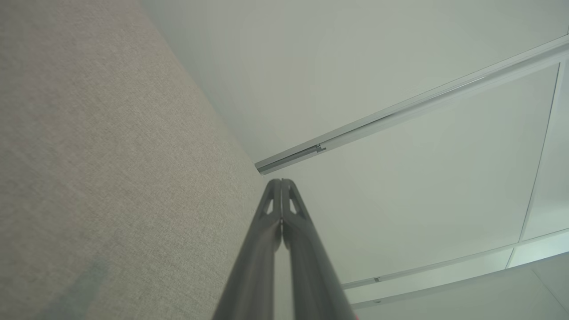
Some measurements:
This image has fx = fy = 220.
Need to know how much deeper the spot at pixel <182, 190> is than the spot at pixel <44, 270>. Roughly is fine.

Estimated 12 cm.

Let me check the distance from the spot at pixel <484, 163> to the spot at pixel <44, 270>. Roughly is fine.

approx 114 cm

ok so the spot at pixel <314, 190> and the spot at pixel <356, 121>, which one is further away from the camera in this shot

The spot at pixel <314, 190> is further away.

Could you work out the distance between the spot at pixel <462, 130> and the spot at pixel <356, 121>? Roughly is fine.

Best guess: 37 cm.

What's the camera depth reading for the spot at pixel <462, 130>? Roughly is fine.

That's 72 cm.

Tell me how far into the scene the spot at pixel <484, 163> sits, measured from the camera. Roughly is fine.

Estimated at 80 cm.

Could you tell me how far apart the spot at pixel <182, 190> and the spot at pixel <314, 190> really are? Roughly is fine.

About 71 cm, straight-line.

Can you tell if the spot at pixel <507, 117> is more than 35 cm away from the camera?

Yes.

